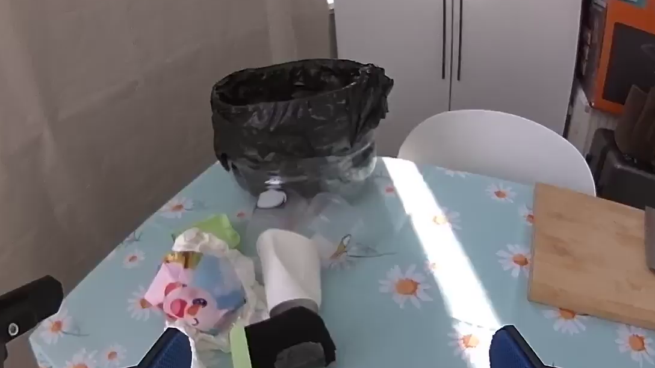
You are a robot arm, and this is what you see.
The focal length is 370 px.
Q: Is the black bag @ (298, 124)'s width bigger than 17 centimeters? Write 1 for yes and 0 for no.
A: 1
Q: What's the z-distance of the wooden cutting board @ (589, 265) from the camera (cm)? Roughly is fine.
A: 40 centimeters
